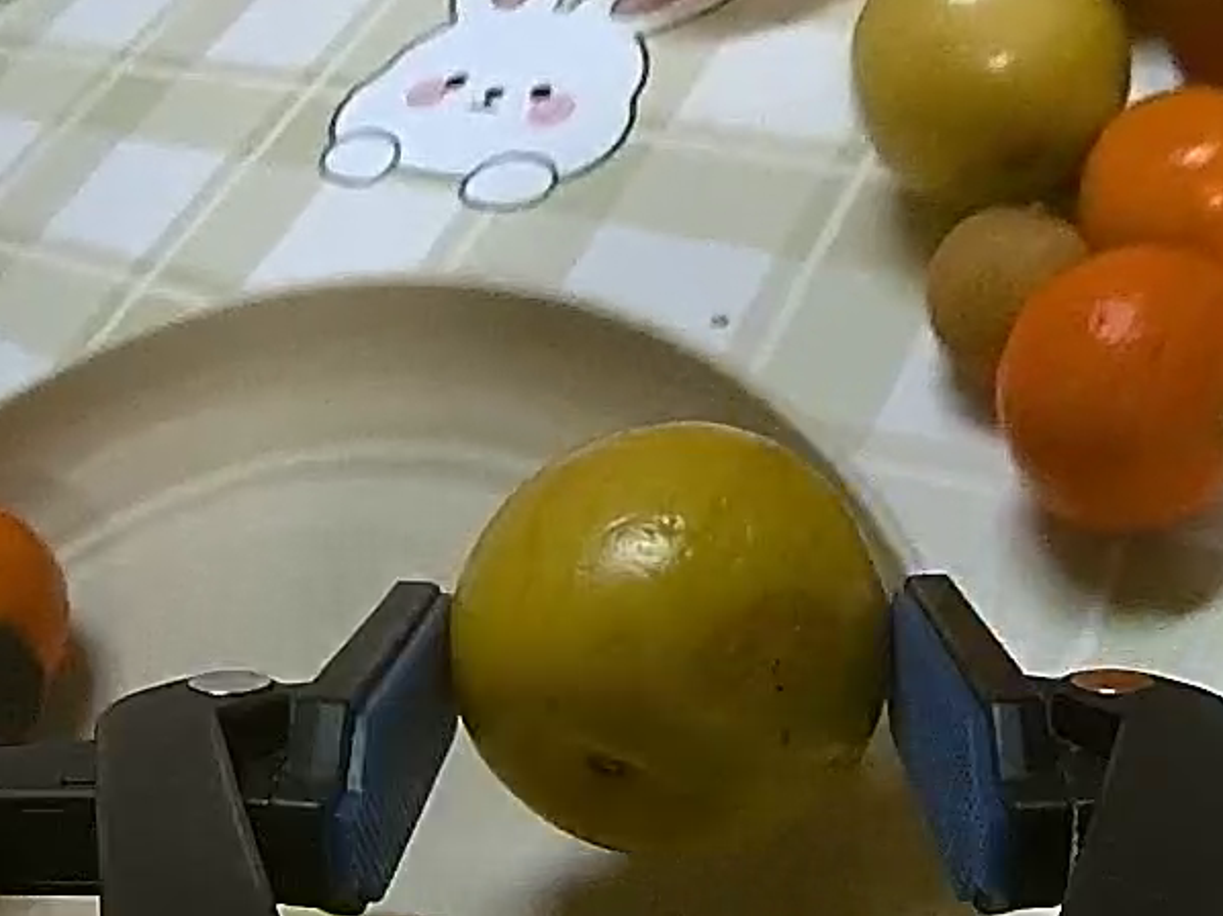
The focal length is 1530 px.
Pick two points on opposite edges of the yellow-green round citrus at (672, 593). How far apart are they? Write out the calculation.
True span ~ 4.0 cm
Opposite edges: (650, 853), (688, 421)
Apparent span = sqrt((688 - 650)**2 + (853 - 421)**2) = 434 px
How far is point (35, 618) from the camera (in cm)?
21.0
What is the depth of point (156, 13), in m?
0.383
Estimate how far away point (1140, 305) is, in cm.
19.5
